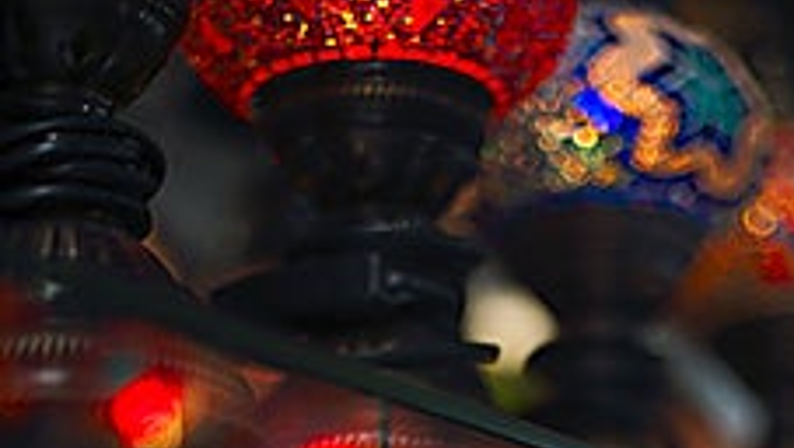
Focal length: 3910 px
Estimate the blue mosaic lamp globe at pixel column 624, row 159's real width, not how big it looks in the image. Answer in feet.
0.5ft
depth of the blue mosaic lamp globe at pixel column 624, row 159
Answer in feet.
5.9ft
